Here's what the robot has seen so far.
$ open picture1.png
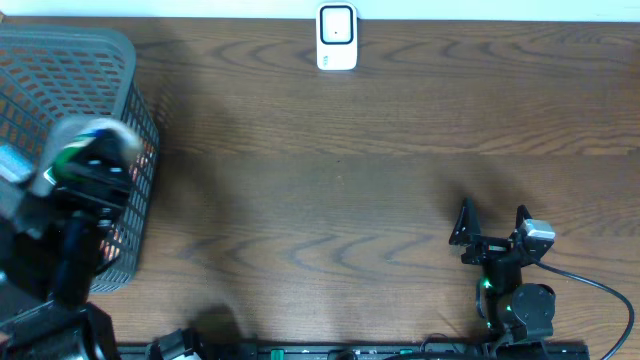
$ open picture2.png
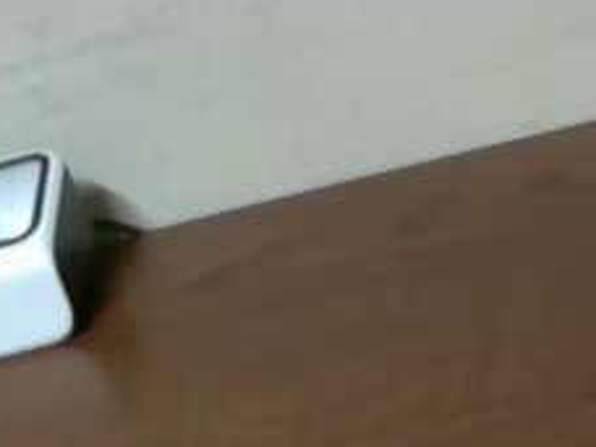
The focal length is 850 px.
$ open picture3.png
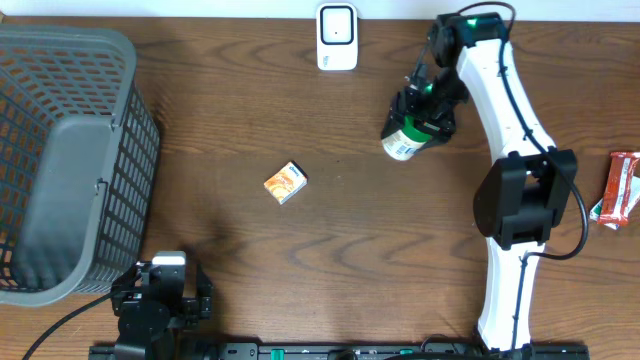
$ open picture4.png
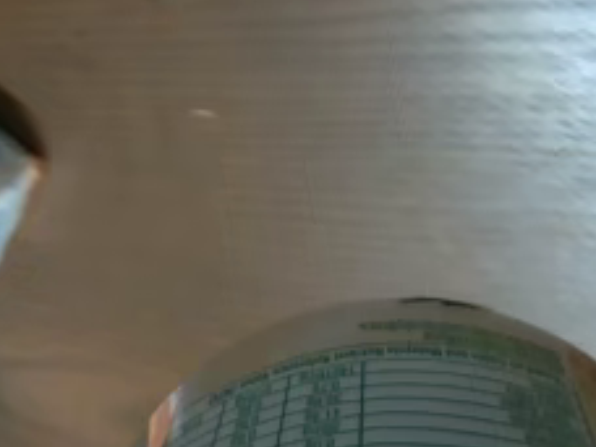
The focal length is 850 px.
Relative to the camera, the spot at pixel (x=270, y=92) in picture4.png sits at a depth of 22.3 cm.
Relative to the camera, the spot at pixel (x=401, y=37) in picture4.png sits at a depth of 19.5 cm.
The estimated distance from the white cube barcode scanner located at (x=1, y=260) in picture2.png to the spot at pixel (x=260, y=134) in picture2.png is 19.2 cm.
